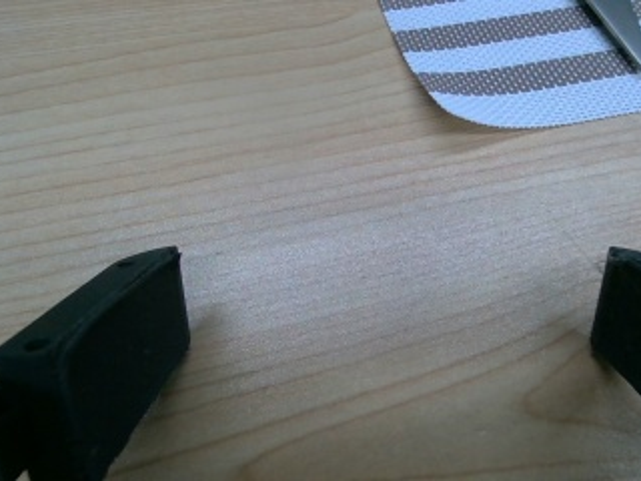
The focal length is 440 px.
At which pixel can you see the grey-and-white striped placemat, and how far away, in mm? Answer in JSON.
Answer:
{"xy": [563, 61], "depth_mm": 133}

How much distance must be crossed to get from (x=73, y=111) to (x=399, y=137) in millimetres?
98

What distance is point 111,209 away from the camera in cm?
11.8

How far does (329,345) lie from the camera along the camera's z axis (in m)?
0.099

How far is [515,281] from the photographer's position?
0.103 meters

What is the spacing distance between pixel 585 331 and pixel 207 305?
3.49 inches

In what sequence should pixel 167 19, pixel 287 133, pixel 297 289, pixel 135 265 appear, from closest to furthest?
pixel 135 265 < pixel 297 289 < pixel 287 133 < pixel 167 19

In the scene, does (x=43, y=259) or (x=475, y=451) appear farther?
(x=43, y=259)

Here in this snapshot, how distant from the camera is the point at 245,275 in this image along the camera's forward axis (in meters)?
0.108

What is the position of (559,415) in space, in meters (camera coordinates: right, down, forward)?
(0.051, 0.037, 0.089)

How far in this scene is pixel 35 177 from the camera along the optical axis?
124 millimetres

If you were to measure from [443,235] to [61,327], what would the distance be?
0.083 m

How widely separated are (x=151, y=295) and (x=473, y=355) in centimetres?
6.8

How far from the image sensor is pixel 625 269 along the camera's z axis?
0.243ft

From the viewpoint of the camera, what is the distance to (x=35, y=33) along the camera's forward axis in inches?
5.91

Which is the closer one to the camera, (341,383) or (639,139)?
(341,383)

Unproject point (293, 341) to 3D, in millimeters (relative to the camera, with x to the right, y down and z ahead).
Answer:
(-6, 23, 100)

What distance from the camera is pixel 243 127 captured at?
128 millimetres
